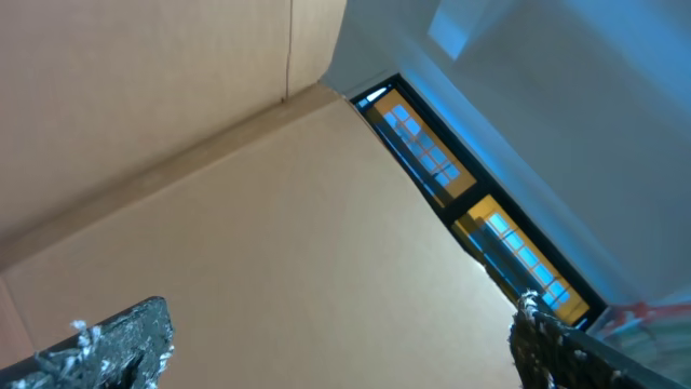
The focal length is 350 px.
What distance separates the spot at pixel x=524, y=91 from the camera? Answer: 2.051 m
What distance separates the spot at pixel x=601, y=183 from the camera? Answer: 1.991 m
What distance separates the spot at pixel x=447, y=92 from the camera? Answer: 2.522 m
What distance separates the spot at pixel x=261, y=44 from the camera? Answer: 0.669 m
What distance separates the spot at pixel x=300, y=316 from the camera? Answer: 0.664 m
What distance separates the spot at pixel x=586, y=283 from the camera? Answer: 2.495 m
